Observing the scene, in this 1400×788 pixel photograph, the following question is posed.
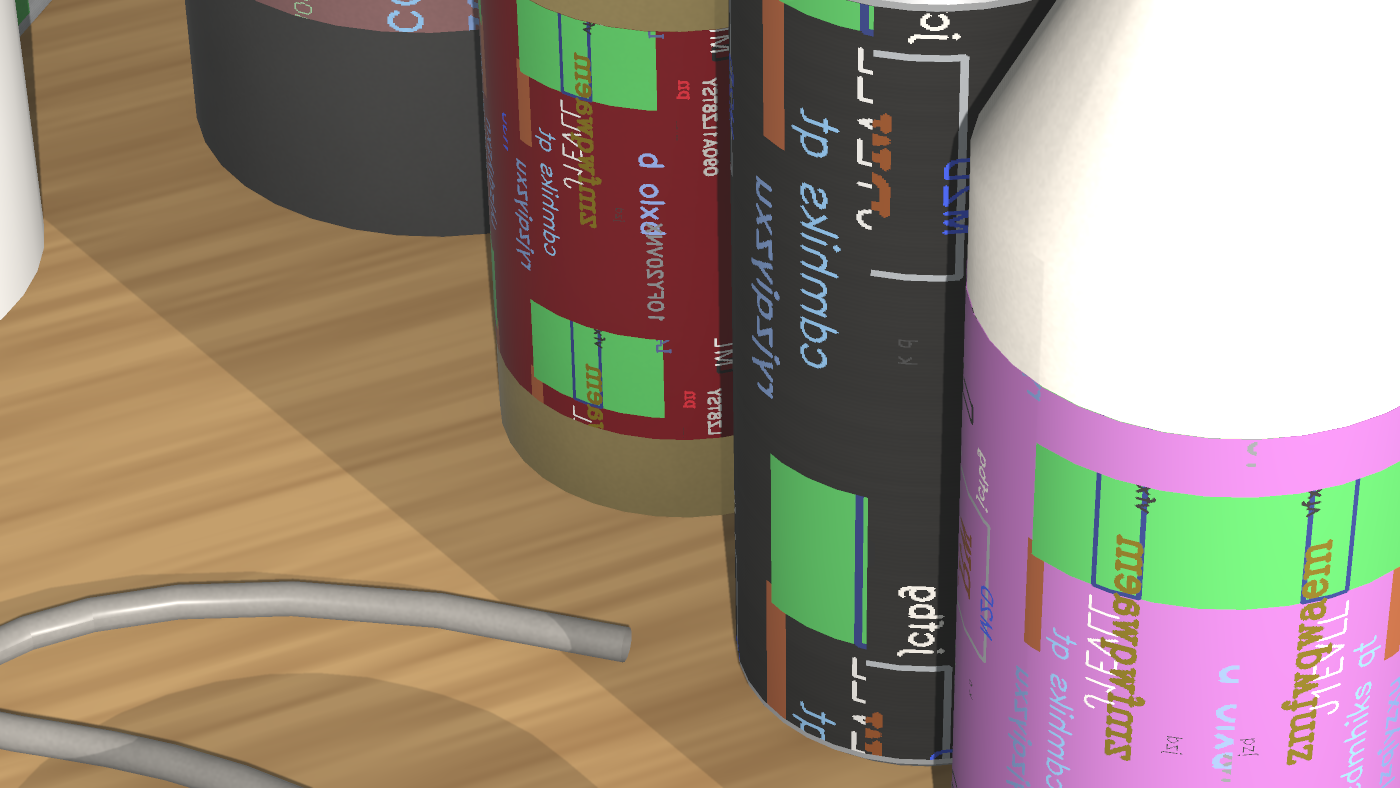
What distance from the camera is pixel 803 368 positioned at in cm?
58.3

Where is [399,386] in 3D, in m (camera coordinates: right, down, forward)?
(-0.047, -0.001, 0.695)

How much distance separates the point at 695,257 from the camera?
0.639 m

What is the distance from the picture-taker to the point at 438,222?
725mm

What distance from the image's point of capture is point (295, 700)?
2.090 feet

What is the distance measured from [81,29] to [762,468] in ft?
0.736

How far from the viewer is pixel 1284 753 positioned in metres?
0.540

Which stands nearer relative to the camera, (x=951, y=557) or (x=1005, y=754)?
(x=1005, y=754)

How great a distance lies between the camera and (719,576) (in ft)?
2.157

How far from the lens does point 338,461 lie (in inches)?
26.79

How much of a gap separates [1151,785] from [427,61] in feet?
0.707

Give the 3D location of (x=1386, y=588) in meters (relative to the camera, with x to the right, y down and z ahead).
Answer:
(0.083, 0.023, 0.531)

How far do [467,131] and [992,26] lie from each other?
186mm

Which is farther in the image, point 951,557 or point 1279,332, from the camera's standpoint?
point 951,557

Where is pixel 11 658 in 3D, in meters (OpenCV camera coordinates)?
(-0.100, 0.038, 0.643)

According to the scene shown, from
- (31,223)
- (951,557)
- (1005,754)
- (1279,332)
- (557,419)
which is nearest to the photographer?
(1279,332)

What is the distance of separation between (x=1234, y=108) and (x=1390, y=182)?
21 millimetres

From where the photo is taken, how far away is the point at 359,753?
2.060 feet

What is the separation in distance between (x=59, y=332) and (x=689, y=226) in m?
0.125

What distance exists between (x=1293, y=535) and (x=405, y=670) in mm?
169

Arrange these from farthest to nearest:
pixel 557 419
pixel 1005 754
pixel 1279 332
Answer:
pixel 557 419 → pixel 1005 754 → pixel 1279 332

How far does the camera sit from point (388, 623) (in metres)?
0.648

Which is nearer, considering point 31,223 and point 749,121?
point 749,121
